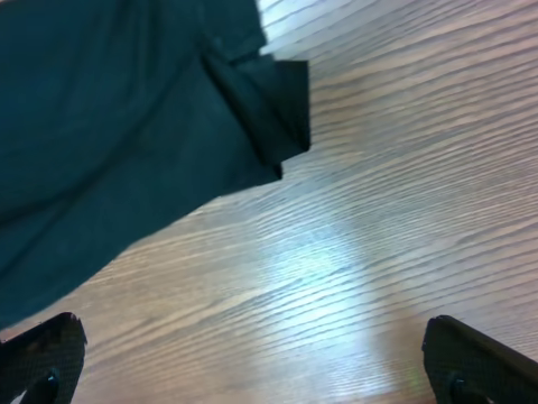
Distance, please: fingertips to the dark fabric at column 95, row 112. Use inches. 10.3
